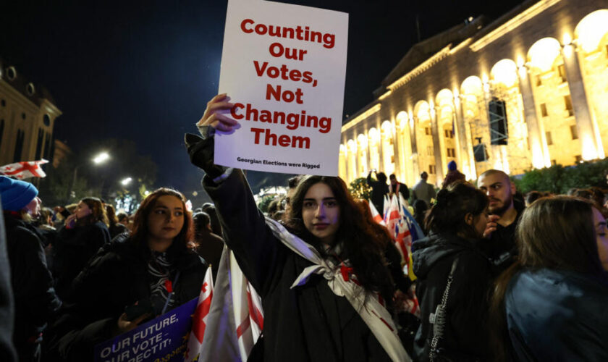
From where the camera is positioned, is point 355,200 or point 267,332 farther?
point 355,200

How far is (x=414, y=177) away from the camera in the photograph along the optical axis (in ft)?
114

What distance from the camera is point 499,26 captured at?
80.6 feet

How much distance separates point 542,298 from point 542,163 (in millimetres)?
25299

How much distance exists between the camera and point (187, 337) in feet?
6.33

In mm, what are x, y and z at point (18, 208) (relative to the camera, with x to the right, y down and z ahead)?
(-2733, 260, 2939)

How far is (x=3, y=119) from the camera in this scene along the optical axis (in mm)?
32688

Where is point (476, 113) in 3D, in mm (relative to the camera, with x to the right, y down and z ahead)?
(16196, -6349, 28812)

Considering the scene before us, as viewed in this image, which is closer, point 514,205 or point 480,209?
point 480,209

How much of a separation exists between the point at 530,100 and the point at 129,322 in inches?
1111

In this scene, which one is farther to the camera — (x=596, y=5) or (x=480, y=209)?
(x=596, y=5)

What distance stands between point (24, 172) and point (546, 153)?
27308mm

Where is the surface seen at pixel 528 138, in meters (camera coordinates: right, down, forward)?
(17.02, -3.22, 23.33)

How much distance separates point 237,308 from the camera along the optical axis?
5.68ft

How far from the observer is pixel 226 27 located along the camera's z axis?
1627mm

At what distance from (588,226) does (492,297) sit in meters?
0.65

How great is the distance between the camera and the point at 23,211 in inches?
121

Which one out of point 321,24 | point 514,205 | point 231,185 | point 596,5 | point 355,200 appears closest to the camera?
point 231,185

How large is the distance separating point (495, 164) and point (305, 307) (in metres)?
28.7

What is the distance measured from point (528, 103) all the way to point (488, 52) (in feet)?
19.8

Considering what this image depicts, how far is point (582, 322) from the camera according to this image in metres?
1.41

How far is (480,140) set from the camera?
85.7 feet

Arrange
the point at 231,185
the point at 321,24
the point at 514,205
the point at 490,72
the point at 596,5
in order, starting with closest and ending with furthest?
the point at 231,185
the point at 321,24
the point at 514,205
the point at 596,5
the point at 490,72
